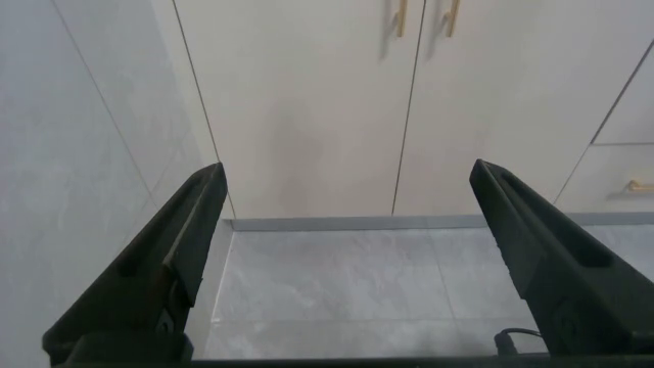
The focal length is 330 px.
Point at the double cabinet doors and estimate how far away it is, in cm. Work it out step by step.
Location: (306, 102)
Opposite edges: (206, 109), (609, 109)
Size in the image = 609 - 206 = 403 px
Actual size: about 79.9 cm
Depth = focal length * actual size / size in the image = 330 * 79.9 / 403 = 65.4 cm
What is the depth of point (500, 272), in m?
0.849
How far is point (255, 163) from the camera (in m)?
0.728
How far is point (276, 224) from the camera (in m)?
0.935
